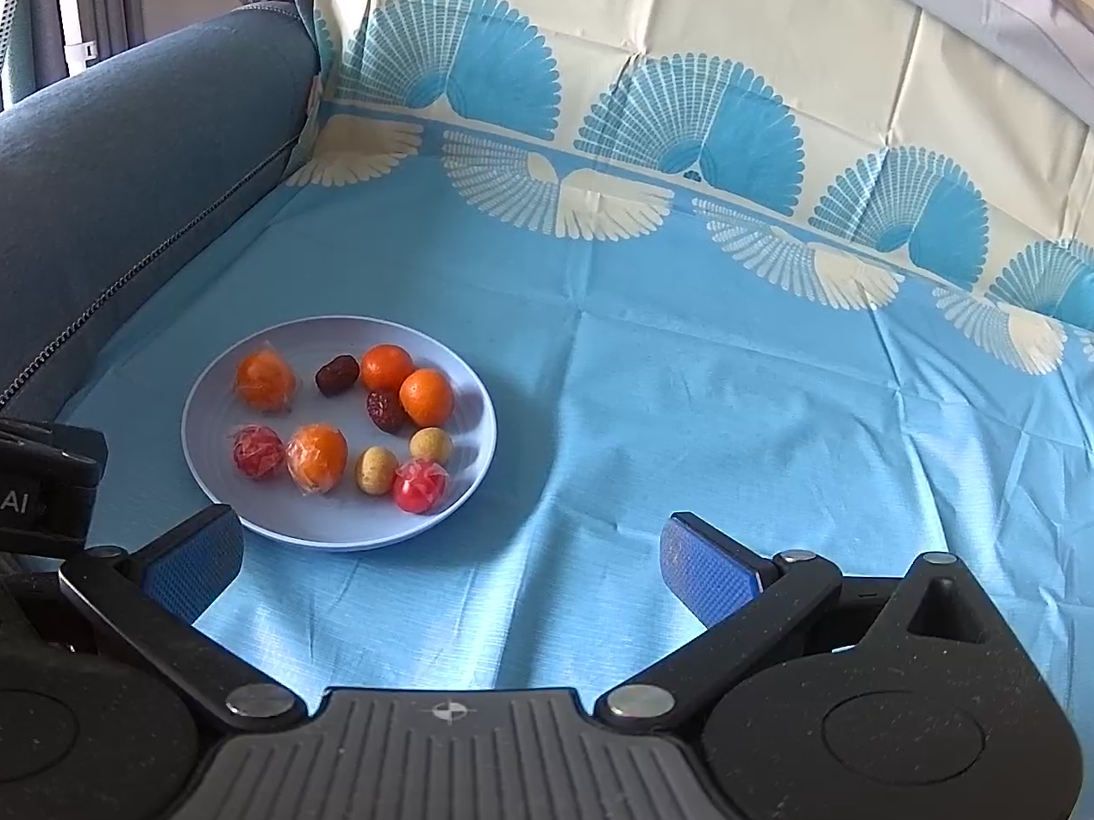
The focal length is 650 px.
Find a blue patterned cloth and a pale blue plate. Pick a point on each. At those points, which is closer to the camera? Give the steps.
Blue patterned cloth: pixel (728, 366), depth ≈ 49.5 cm
Pale blue plate: pixel (345, 517), depth ≈ 35.7 cm
Comparison: 35.7 < 49.5
Closer to the camera: pale blue plate
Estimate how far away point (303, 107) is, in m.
0.680
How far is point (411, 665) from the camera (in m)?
0.301
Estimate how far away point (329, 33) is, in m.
0.678
